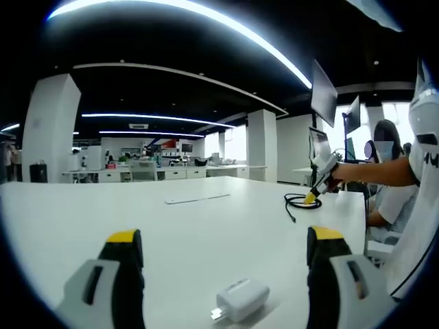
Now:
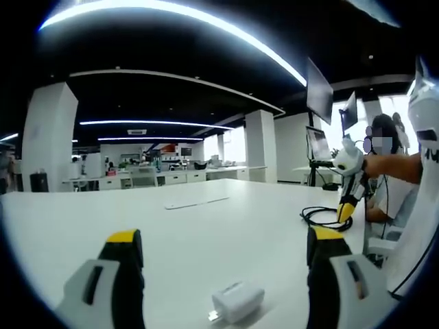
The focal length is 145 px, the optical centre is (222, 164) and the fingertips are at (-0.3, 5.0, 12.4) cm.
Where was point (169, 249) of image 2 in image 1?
[170, 245]
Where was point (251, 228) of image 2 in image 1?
[252, 226]
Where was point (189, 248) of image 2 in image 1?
[190, 244]
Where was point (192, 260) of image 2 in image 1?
[193, 256]
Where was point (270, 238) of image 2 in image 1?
[271, 236]
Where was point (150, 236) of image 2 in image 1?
[151, 234]
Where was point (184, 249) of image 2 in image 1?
[185, 246]
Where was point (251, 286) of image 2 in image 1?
[256, 284]
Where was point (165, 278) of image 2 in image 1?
[165, 276]
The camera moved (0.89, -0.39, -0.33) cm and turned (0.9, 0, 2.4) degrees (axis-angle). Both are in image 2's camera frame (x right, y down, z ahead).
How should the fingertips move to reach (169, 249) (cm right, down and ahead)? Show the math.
Match in image 1: (170, 245)
Lens distortion: too large to triangulate
Depth by eye ~ 24.3 cm
Right of the camera ~ -10.8 cm
Down from the camera ~ 17.3 cm
From the fingertips = (right, down, depth) - fingertips = (-10.8, 17.3, 24.3) - (-0.3, 5.0, 12.4) = (-10.5, 12.3, 11.9) cm
Between the fingers? no
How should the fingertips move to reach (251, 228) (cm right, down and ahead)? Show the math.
Match in image 1: (252, 226)
Lens distortion: small
Corrected for the turn = (252, 226) rotated by (-0.9, 0, -2.4) degrees = (255, 227)
Parallax in x = 255 - 251 = 4 px, too small to triangulate
Depth by eye ~ 33.6 cm
Right of the camera ~ 7.2 cm
Down from the camera ~ 16.3 cm
From the fingertips = (right, down, depth) - fingertips = (7.2, 16.3, 33.6) - (-0.3, 5.0, 12.4) = (7.5, 11.3, 21.2) cm
Between the fingers? no
